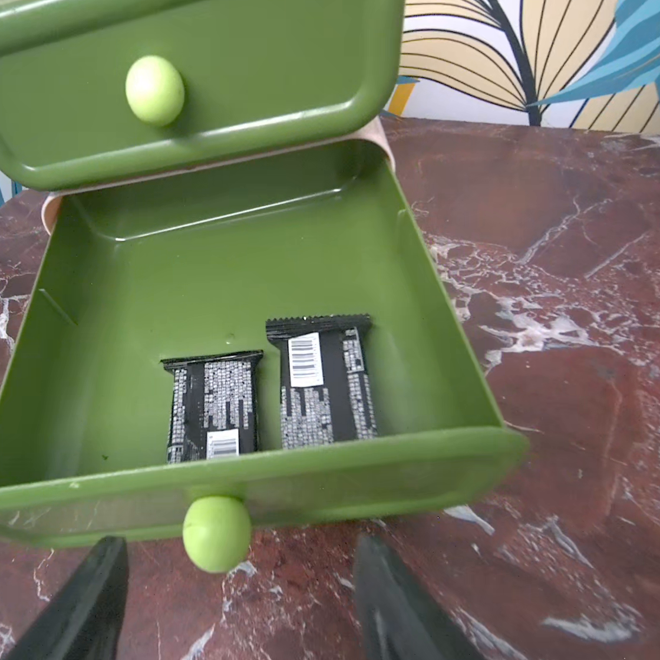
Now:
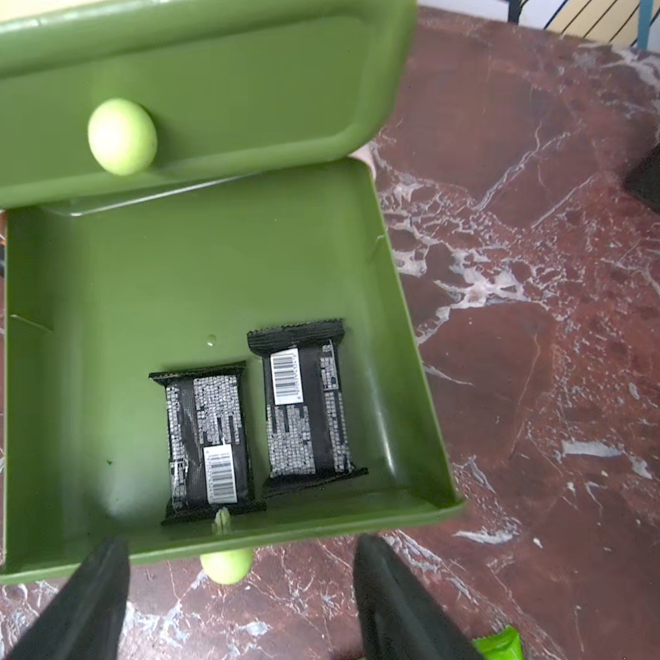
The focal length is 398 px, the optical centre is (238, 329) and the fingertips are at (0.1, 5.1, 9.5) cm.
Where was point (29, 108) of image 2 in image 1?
[81, 70]
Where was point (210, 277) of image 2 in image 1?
[235, 282]
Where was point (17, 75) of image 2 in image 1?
[75, 35]
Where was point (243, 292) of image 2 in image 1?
[265, 292]
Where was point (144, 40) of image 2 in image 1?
out of view
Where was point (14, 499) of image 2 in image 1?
out of view
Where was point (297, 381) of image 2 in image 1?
[317, 364]
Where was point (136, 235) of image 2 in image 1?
[170, 253]
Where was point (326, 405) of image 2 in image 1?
[349, 388]
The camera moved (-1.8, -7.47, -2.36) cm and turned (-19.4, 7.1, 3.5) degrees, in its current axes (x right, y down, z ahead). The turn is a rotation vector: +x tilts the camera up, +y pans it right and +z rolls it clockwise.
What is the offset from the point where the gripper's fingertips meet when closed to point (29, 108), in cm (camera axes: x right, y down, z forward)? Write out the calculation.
In image 1: (81, 70)
Lens distortion: small
Without the rotation = (81, 70) rotated by (19.4, -7.1, -3.5) degrees = (-85, -207)
Parallax in y = -207 - 108 = -315 px
Pixels from centre = -207 - 329 = -536 px
Depth = (focal length * move down - pixels from centre * move ahead) / parallax = (398 * (-7.47) - (-536) * (-2.36)) / (-315) = (-2973.06 - 1264.96) / (-315) = -4238.02 / (-315) = 13.5 cm
Right of the camera ~ -7.2 cm
Down from the camera ~ -7.0 cm
Offset = (right, down, depth) - fingertips = (-7.2, -7.0, 13.5) - (0.1, 5.1, 9.5) = (-7.3, -12.1, 4.0) cm
If I closed now, would that point be between the fingertips? no
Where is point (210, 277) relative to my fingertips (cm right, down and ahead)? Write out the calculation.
In image 1: (235, 282)
Lens distortion: small
Without the rotation = (235, 282) rotated by (19.4, -7.1, -3.5) degrees = (174, 134)
Parallax in y = 134 - 277 = -143 px
Pixels from centre = 134 - 329 = -195 px
Depth = (focal length * move down - pixels from centre * move ahead) / parallax = (398 * (-7.47) - (-195) * (-2.36)) / (-143) = (-2973.06 - 460.2) / (-143) = -3433.26 / (-143) = 24.0 cm
Right of the camera ~ -1.7 cm
Down from the camera ~ -2.9 cm
Offset = (right, down, depth) - fingertips = (-1.7, -2.9, 24.0) - (0.1, 5.1, 9.5) = (-1.8, -8.0, 14.5) cm
If I closed now, would that point be between the fingertips? no
